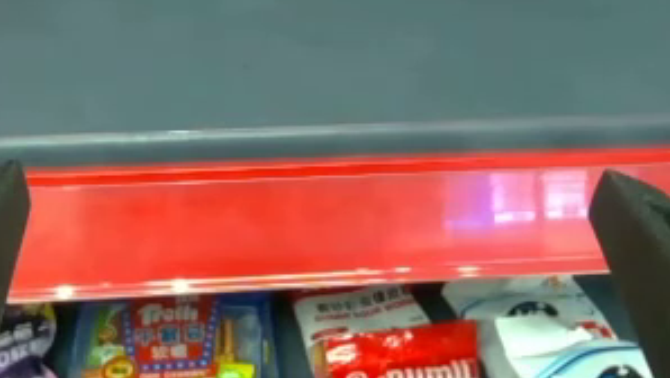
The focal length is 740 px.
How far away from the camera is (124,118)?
8.05 inches

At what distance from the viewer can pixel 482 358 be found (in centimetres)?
57.6

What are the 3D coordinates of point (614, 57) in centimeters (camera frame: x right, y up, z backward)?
(9.0, 4.2, -25.2)

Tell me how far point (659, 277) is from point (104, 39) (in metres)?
0.186

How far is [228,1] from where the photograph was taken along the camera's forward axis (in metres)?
0.263

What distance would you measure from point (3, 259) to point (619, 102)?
18.4 cm

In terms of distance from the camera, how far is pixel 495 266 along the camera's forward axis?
0.215 m

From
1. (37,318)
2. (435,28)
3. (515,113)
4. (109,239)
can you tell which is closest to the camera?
(109,239)

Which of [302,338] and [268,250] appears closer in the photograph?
[268,250]

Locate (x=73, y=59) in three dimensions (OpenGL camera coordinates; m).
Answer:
(-0.083, 0.041, -0.228)

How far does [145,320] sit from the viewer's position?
1.807 feet

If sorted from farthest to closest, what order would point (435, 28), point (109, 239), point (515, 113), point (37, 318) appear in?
point (37, 318) > point (435, 28) > point (515, 113) > point (109, 239)

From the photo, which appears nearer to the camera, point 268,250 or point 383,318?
point 268,250

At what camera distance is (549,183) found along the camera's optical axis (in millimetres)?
212

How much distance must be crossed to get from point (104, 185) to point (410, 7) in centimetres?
13.3

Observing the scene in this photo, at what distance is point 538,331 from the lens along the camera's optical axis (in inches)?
21.88

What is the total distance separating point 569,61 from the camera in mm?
247

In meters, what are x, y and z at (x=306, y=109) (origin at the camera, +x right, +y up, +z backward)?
(-0.008, 0.023, -0.214)

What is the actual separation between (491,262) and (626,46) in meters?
0.096

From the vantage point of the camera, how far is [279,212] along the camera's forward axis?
20.0 centimetres

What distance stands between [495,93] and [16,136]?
140mm

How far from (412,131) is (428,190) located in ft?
0.055

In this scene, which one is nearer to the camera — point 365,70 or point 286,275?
point 286,275
